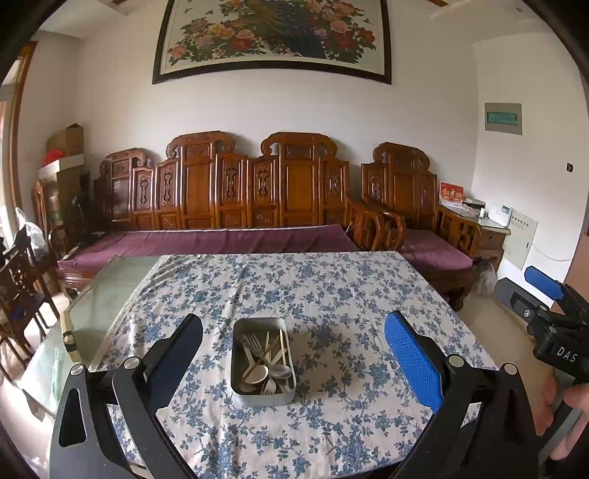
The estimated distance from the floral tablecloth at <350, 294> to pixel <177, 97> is 5.6 feet.
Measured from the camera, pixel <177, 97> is 4.0 feet away.
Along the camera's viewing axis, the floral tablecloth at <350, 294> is 2.3 feet out.
